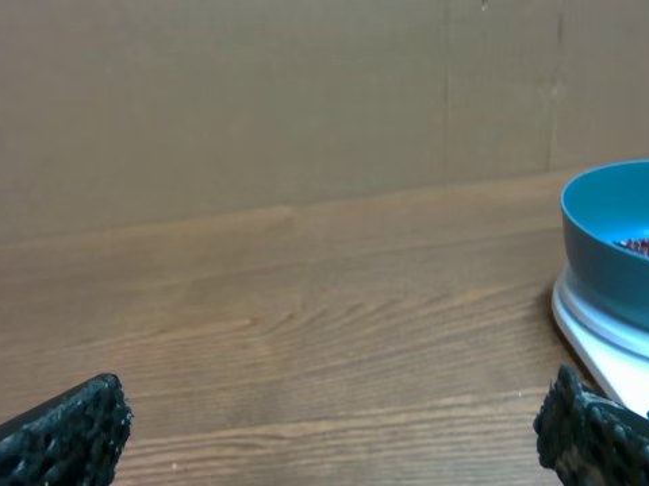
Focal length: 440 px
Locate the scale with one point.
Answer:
(623, 358)
